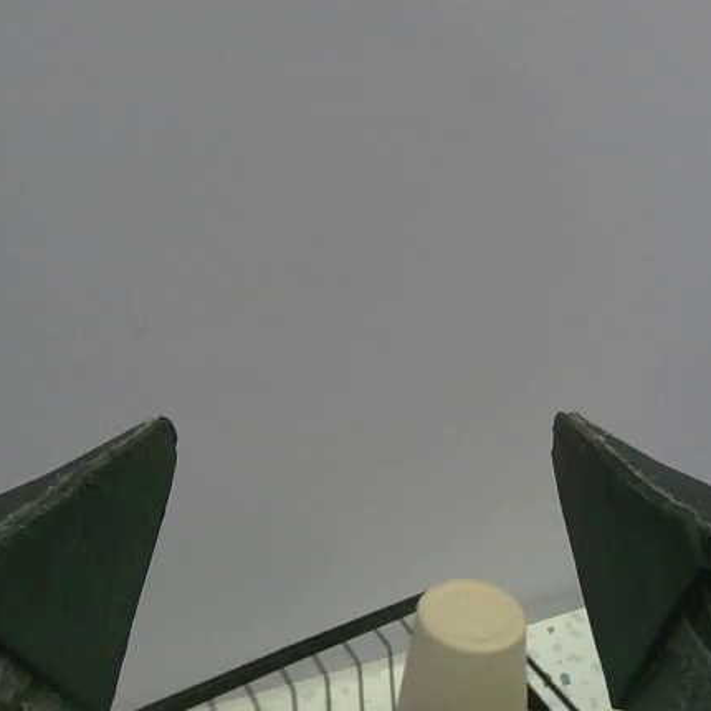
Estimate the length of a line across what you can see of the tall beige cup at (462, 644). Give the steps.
Actual span ≈ 6.1 cm
Endpoints: (410, 644), (524, 644)
Apparent span = 524 - 410 = 114 px
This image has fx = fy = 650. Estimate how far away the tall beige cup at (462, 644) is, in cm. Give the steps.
Distance = focal length · actual span / apparent span = 650 · 6.1 / 114 = 34.8 cm
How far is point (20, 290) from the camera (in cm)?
39.1
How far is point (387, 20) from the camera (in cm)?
41.5
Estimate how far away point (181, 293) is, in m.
0.435
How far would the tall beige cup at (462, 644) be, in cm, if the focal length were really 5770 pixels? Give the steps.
Distance = focal length · actual span / apparent span = 5770 · 6.1 / 114 = 308.7 cm
